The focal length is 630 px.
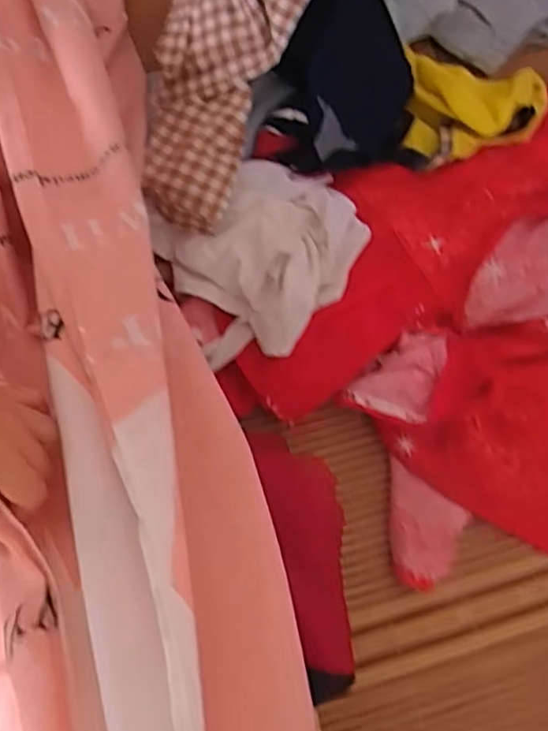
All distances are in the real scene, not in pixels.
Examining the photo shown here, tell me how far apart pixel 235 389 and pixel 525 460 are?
279 mm

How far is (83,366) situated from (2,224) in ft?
0.699

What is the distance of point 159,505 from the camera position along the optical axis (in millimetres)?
335

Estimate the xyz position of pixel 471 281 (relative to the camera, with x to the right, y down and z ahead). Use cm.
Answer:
(18.6, -8.7, 64.2)

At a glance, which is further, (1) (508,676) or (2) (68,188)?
(1) (508,676)

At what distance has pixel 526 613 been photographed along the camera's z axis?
2.265 feet

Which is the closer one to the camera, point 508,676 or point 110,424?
point 110,424

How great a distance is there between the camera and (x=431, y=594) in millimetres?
674

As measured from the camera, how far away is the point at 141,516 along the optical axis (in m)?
0.332

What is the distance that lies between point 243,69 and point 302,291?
23.0 cm

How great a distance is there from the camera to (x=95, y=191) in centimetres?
51.3

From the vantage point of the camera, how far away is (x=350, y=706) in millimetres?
655

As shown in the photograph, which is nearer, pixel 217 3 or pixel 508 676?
pixel 217 3

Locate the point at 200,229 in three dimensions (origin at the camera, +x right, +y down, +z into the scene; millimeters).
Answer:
(-78, -142, 630)

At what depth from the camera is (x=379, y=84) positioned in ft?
2.175

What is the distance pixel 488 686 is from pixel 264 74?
2.063ft

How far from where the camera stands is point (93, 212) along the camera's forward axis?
1.626ft

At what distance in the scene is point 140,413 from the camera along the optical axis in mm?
371

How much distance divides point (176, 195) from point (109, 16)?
8.92 inches

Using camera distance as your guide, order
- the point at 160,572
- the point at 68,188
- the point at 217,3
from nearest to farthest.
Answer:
the point at 160,572 < the point at 68,188 < the point at 217,3

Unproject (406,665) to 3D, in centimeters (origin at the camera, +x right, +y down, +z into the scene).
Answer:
(11.5, 27.2, 66.3)

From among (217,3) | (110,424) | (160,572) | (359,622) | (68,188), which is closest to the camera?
(160,572)

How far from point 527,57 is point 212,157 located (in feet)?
1.373
